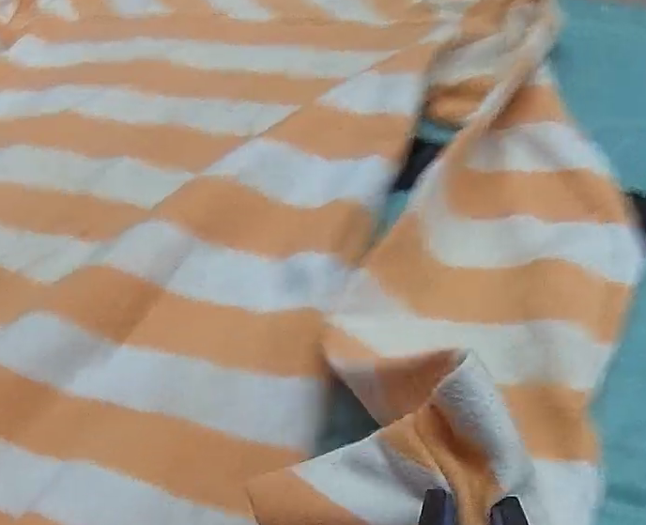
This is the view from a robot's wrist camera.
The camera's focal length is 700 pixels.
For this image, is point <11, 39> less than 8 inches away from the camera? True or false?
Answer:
False.
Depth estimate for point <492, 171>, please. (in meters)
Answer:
~0.275 meters.
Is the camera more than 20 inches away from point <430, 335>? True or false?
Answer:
False.
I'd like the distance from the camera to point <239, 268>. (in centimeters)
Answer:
~26.1 centimeters.
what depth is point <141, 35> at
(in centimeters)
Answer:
~36.5 centimeters.
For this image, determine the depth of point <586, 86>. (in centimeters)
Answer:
~29.9 centimeters.
